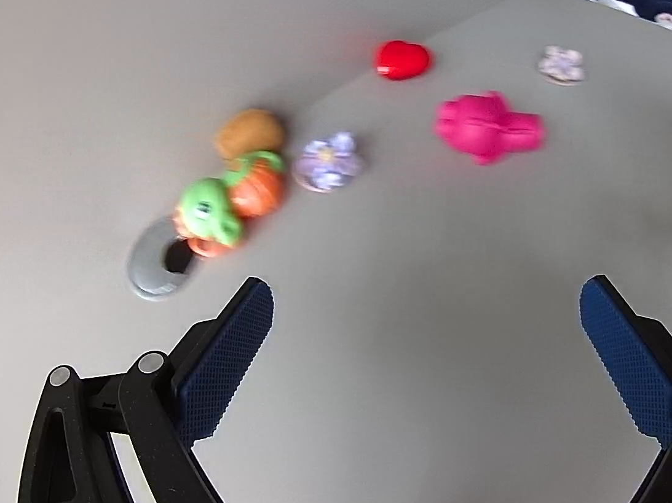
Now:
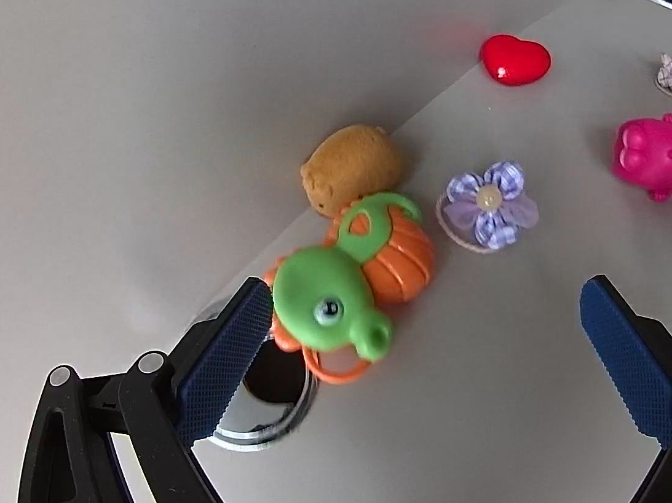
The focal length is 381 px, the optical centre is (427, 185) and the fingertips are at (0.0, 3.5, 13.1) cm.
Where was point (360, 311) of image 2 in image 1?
[220, 213]
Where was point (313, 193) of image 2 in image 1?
[221, 150]
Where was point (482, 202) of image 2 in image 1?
[321, 158]
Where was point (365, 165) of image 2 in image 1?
[253, 134]
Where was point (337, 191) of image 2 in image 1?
[234, 149]
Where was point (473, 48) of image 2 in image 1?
[369, 52]
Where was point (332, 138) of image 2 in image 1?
[237, 116]
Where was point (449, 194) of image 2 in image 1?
[303, 153]
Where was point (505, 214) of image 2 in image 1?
[333, 166]
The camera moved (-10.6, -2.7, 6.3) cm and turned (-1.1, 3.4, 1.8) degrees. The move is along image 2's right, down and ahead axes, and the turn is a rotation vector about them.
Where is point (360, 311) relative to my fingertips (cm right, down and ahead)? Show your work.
In image 1: (220, 213)
Lens distortion: too large to triangulate
Estimated depth ≈ 12.2 cm
Right of the camera ≈ -2.3 cm
Down from the camera ≈ 4.2 cm
Offset = (right, down, depth) − fingertips = (-2.3, 4.2, 12.2) − (0.0, 3.5, 13.1) = (-2.3, 0.7, -0.9) cm
Between the fingers? maybe
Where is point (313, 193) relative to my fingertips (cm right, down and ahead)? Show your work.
In image 1: (221, 150)
Lens distortion: too large to triangulate
Estimated depth ≈ 15.9 cm
Right of the camera = (x − centre x) × depth / focal length = (313 − 427) × 15.9 / 381 = -4.8 cm
Down from the camera = (y − centre y) × depth / focal length = (193 − 185) × 15.9 / 381 = 0.3 cm
Offset = (right, down, depth) − fingertips = (-4.8, 0.3, 15.9) − (0.0, 3.5, 13.1) = (-4.8, -3.2, 2.8) cm
Between the fingers? no
